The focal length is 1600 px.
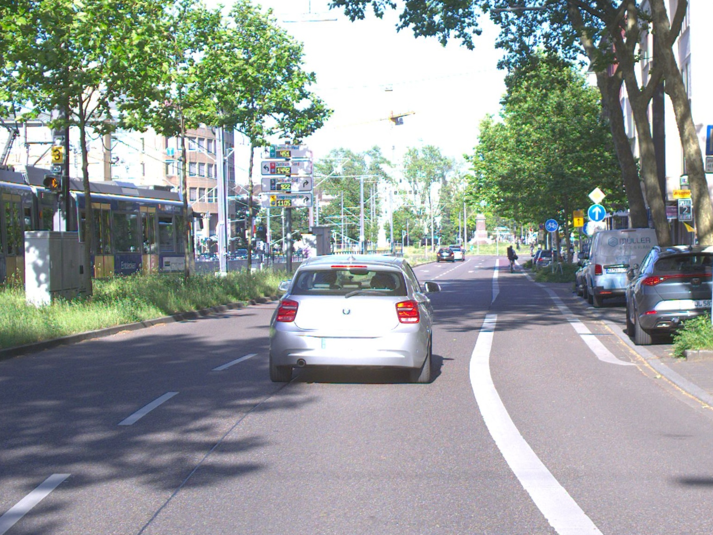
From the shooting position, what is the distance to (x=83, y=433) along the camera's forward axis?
1278cm

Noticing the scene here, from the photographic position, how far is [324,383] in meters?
17.4

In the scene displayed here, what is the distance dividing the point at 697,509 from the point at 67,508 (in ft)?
12.0

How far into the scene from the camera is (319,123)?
49836 mm

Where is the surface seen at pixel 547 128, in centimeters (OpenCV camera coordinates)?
(916, -664, 7662)

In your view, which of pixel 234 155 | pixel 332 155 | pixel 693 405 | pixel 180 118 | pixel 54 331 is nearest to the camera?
pixel 693 405

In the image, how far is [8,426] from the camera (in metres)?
13.4

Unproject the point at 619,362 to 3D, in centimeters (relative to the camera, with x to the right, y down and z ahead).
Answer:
(352, 126, 2132)

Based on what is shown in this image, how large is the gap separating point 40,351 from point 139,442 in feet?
34.9

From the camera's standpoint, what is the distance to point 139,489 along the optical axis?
388 inches

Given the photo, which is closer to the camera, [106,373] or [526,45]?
[106,373]

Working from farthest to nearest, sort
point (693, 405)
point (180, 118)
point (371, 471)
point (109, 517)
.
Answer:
point (180, 118)
point (693, 405)
point (371, 471)
point (109, 517)

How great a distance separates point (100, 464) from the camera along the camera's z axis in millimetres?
10917

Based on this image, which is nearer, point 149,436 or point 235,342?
point 149,436

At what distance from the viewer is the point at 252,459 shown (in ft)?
37.3

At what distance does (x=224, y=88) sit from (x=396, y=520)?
32871 millimetres

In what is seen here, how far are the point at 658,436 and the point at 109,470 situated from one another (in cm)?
467

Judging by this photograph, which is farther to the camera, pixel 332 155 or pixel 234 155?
pixel 234 155

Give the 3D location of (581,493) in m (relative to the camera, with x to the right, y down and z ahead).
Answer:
(1.41, 1.40, 9.98)

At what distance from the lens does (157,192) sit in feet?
163

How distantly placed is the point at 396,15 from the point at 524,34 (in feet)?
43.4

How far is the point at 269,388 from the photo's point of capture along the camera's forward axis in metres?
16.9

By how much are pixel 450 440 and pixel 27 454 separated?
128 inches
